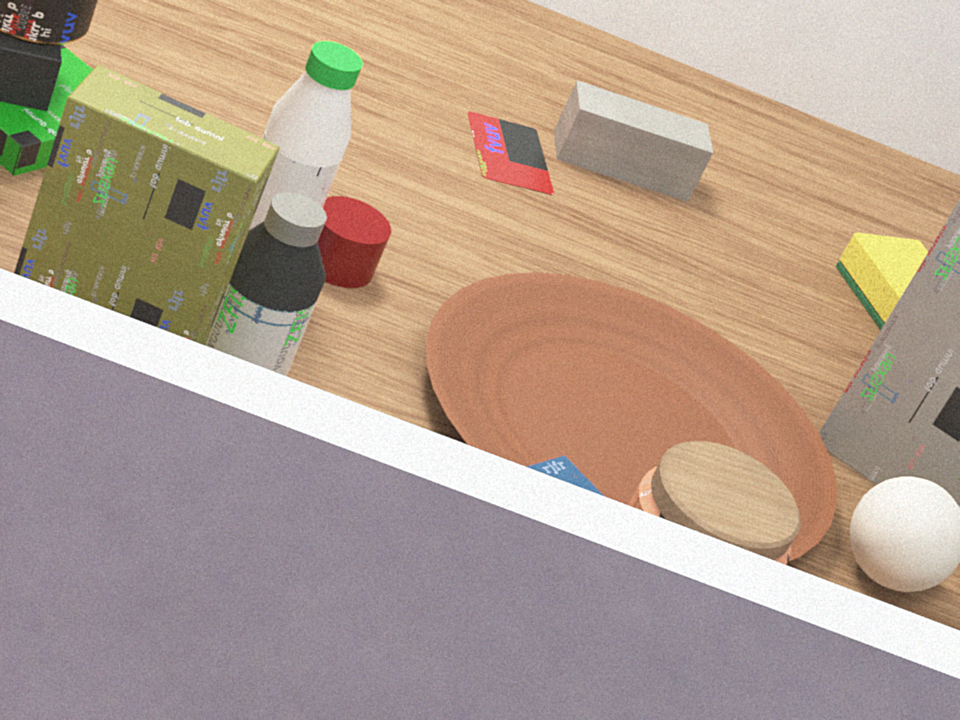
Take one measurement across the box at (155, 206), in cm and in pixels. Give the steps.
Physical span ≈ 10.1 cm
Edge pixels: (47, 166), (244, 240)
Span in pixels = √((244 - 47)² + (240 - 166)²) = 210 px
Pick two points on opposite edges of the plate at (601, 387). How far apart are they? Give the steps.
Physical span ≈ 26.1 cm
Edge pixels: (431, 323), (834, 475)
Span in pixels = √((834 - 431)² + (475 - 323)²) = 431 px
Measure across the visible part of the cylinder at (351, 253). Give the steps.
Physical span ≈ 5.6 cm
Edge pixels: (346, 287), (360, 200)
Span in pixels = √((360 - 346)² + (287 - 200)²) = 88 px
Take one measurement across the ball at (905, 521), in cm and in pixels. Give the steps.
Physical span ≈ 6.5 cm
Edge pixels: (905, 477), (905, 591)
Span in pixels = 591 - 477 = 114 px
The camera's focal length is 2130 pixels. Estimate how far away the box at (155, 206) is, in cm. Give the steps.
Distance from the camera = focal length × physical span / span in pixels = 2130 × 10.1 / 210 = 102.4 cm
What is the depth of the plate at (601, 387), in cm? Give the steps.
Distance from the camera = focal length × physical span / span in pixels = 2130 × 26.1 / 431 = 129.0 cm
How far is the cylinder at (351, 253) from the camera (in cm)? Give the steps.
Distance from the camera = focal length × physical span / span in pixels = 2130 × 5.6 / 88 = 135.5 cm
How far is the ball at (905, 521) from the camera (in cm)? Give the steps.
Distance from the camera = focal length × physical span / span in pixels = 2130 × 6.5 / 114 = 121.4 cm
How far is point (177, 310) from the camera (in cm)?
106.1
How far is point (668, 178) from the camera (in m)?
1.527
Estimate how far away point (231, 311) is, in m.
1.128
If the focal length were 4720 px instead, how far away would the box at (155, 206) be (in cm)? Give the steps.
Distance from the camera = focal length × physical span / span in pixels = 4720 × 10.1 / 210 = 227.0 cm
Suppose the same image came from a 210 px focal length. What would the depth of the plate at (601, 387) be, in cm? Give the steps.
Distance from the camera = focal length × physical span / span in pixels = 210 × 26.1 / 431 = 12.7 cm
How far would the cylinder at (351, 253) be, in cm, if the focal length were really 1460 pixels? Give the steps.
Distance from the camera = focal length × physical span / span in pixels = 1460 × 5.6 / 88 = 92.9 cm
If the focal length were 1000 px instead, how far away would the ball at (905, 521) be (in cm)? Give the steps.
Distance from the camera = focal length × physical span / span in pixels = 1000 × 6.5 / 114 = 57.0 cm
